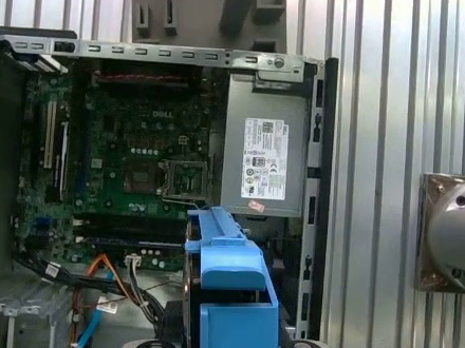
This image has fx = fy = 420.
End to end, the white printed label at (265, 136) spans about 77 mm.
